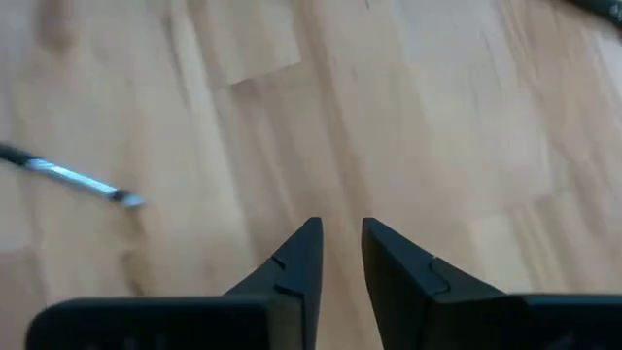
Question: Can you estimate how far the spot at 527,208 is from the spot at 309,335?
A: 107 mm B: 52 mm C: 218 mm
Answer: A

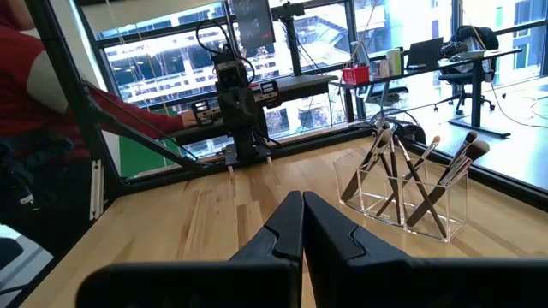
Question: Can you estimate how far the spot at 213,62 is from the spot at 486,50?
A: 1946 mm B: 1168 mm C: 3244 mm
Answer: C

